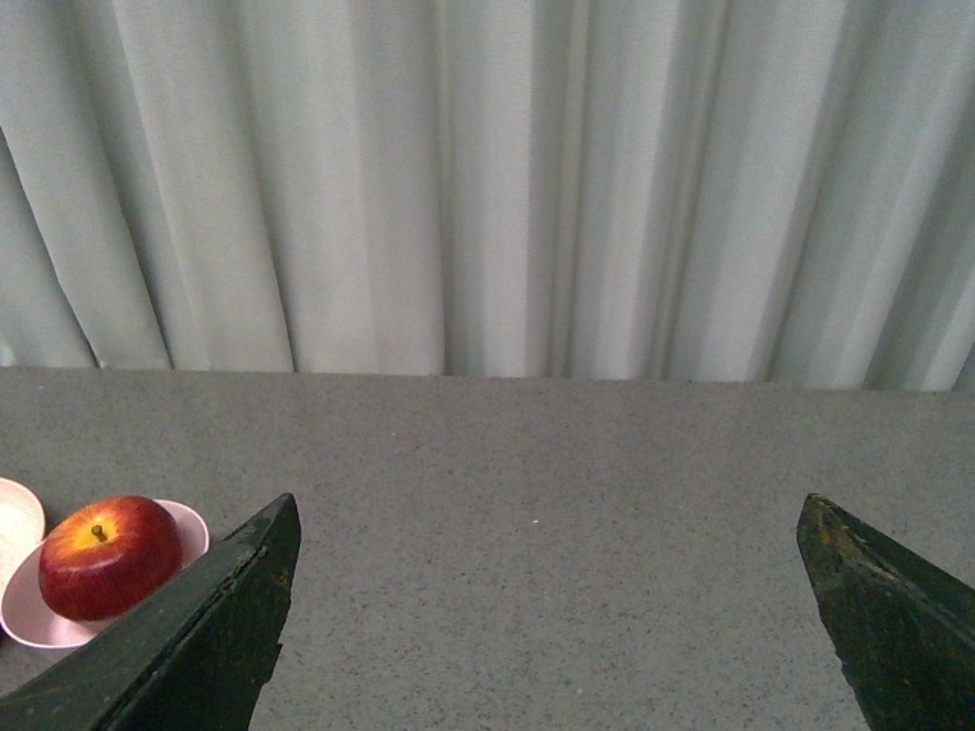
end effector line-up move for the apple located at [108, 555]: 9.6 in left; 8.5 in down
TCP advance needed to reach the apple located at [108, 555]: 7.5 in
